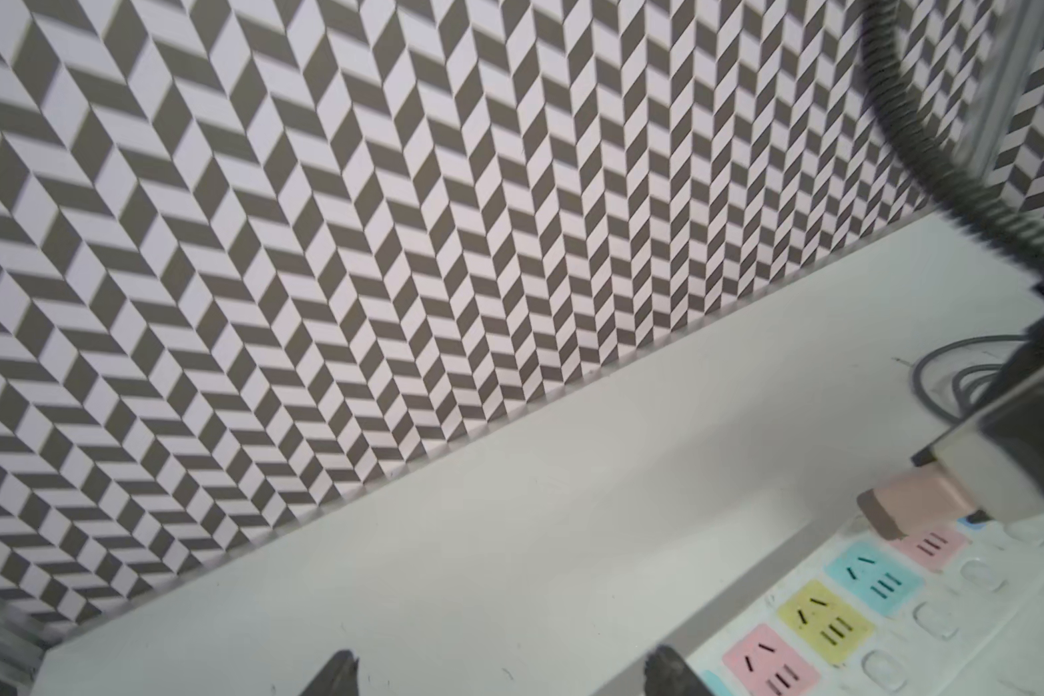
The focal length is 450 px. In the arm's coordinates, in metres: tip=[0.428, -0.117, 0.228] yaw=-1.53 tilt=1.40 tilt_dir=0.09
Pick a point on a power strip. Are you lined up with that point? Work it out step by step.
Power strip: pixel (830, 664)
Spot straight below the gripper: below the picture
Error right in the picture ≈ 0.148 m
Error up in the picture ≈ 0.076 m
Picture right, in the arm's axes = (cos(yaw), sin(yaw)) = (cos(-1.53), sin(-1.53)) = (0.041, -0.999)
Picture up, in the arm's axes = (-sin(yaw), cos(yaw)) = (0.999, 0.041)
Move = error right · picture right + error up · picture up = 0.148 · (0.041, -0.999) + 0.076 · (0.999, 0.041) = (0.082, -0.145) m
Goal = tip + move = (0.428, -0.117) + (0.082, -0.145) = (0.510, -0.262) m
Distance to move = √(0.082² + (-0.145)²) = 0.167 m
Lined up (within 0.02 m)? 0.167 ≥ 0.02, so no
